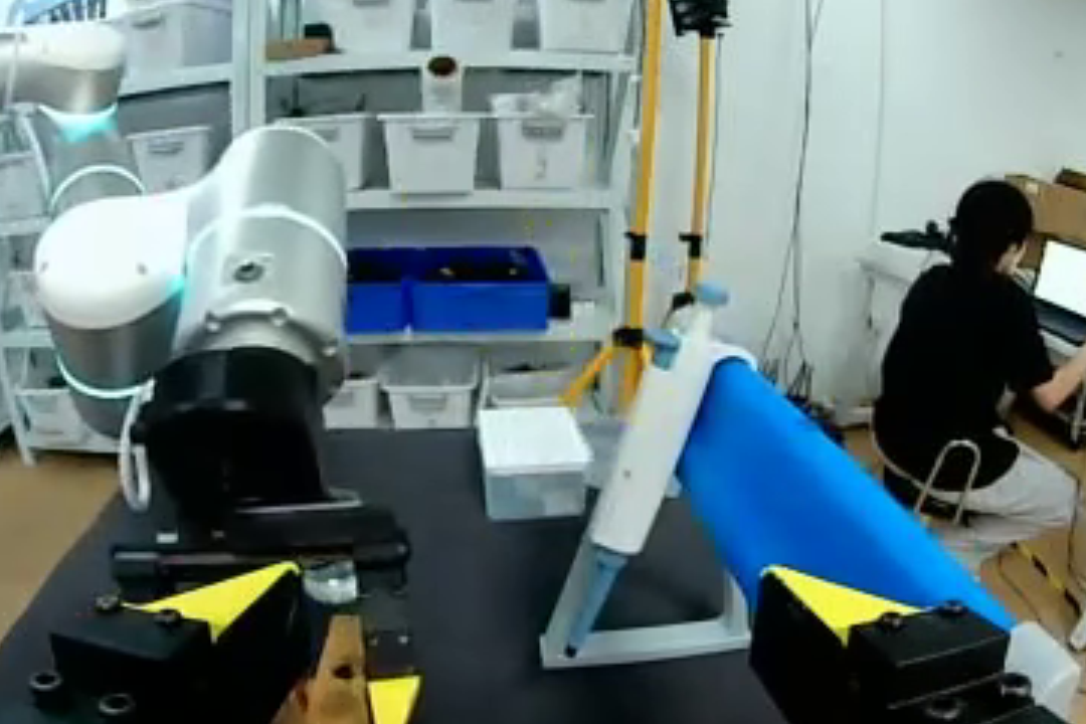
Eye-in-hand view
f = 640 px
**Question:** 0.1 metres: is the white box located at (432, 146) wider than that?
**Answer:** Yes.

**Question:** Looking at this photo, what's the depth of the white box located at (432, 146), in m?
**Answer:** The white box located at (432, 146) sits about 1.70 metres away.

